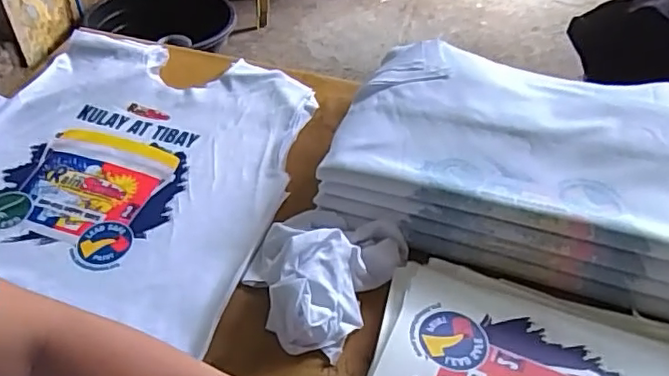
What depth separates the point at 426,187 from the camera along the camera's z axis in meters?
0.777

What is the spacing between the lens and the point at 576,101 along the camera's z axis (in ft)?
3.008

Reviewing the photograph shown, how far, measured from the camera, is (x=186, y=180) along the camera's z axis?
873mm

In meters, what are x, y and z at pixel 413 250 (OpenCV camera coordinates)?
(0.101, 0.082, 0.796)

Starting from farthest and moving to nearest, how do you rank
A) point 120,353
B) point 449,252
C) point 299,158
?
point 299,158, point 449,252, point 120,353

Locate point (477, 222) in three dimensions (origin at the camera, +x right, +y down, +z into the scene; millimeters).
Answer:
(178, 43, 774)

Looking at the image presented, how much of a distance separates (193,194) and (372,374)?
0.376 meters

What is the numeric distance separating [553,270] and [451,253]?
0.122m

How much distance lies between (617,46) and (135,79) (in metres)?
0.841

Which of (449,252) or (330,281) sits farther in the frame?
(449,252)

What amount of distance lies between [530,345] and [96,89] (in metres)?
0.776

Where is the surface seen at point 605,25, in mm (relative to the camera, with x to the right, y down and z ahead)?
(465, -284, 1073)

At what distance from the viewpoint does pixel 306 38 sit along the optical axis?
2783 mm

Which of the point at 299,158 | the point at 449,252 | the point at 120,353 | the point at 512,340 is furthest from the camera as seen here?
the point at 299,158

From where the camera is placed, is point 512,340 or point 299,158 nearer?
point 512,340

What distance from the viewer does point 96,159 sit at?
2.910 ft

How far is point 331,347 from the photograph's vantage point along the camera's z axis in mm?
693

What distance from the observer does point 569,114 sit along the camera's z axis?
89.0 centimetres

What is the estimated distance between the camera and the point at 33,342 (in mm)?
342

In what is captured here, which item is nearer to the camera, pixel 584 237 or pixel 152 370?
pixel 152 370

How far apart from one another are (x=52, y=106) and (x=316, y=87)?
1.497ft

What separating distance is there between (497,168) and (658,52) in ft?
1.445

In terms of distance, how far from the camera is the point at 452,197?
2.537 feet
